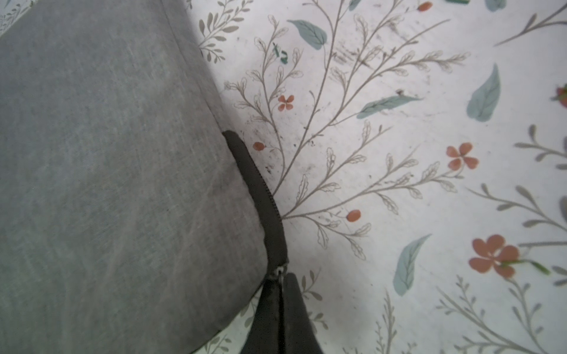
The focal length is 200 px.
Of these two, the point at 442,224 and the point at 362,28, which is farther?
the point at 362,28

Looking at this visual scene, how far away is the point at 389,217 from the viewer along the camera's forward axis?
10.6cm

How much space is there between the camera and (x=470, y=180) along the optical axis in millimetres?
101

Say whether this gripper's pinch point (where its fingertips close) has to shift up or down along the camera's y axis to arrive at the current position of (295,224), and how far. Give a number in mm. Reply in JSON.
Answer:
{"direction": "up", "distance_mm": 23}

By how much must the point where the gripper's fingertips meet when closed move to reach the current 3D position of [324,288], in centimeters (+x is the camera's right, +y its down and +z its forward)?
(2.3, 0.7, 1.3)

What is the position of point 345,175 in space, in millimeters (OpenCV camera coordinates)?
(38, 0, 116)

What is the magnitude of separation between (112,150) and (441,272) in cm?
18.3

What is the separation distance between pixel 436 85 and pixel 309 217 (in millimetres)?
101

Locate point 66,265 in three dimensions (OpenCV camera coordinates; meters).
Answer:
(-0.116, 0.046, 0.107)

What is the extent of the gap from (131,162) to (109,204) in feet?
0.079

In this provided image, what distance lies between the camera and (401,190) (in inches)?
4.22

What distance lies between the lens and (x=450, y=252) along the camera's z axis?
0.319 ft

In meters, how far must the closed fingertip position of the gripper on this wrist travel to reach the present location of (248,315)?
0.038

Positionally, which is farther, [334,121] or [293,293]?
[334,121]

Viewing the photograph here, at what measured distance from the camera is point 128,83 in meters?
0.125

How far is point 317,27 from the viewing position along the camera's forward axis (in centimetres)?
13.9

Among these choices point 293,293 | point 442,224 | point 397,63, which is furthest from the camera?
point 397,63

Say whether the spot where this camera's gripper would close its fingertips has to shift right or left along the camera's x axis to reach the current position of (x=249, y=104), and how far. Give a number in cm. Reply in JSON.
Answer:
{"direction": "left", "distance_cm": 2.3}

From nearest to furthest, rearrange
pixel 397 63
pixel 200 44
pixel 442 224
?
pixel 442 224 < pixel 397 63 < pixel 200 44

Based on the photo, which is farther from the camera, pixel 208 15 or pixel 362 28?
pixel 208 15

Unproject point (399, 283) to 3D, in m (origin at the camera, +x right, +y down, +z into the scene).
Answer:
(0.060, 0.051, 0.100)

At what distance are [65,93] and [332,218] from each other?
183mm

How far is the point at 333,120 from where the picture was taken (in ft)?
0.405

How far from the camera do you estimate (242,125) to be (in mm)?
138

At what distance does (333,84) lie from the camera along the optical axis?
128 millimetres

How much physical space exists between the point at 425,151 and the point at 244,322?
0.446 feet
